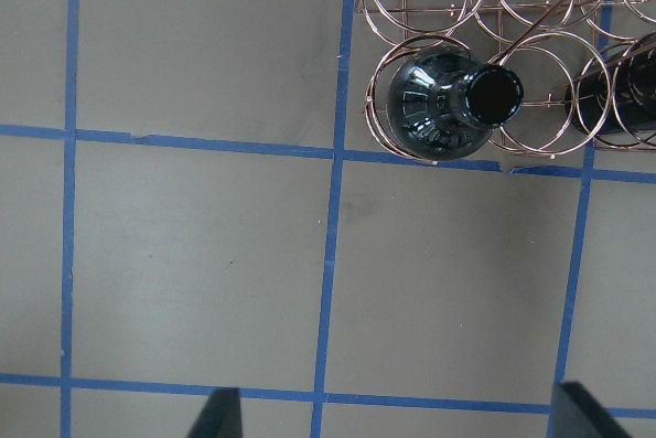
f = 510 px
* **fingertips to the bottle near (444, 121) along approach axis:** 14 cm
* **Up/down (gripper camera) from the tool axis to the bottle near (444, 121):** Up
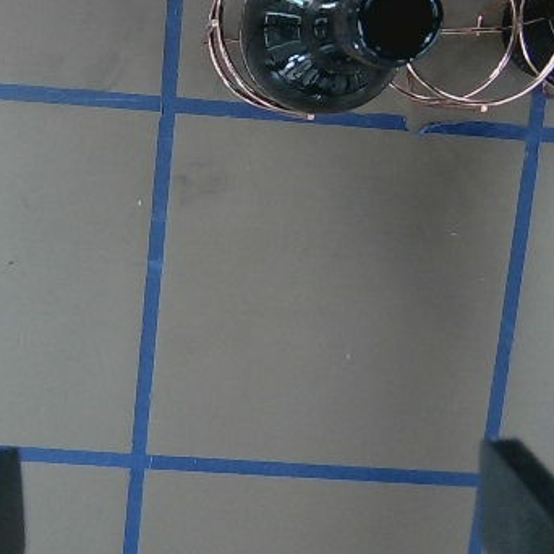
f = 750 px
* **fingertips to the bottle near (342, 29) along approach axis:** 9 cm
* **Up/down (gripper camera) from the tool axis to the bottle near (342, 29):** Up
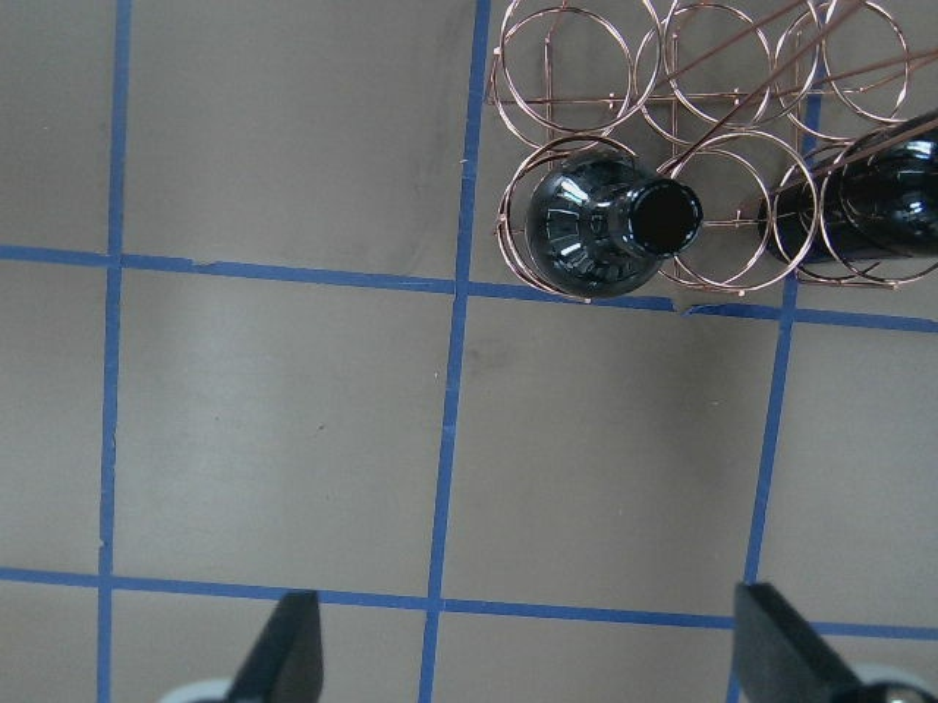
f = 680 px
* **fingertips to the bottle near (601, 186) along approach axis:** 15 cm
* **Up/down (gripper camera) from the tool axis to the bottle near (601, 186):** Up
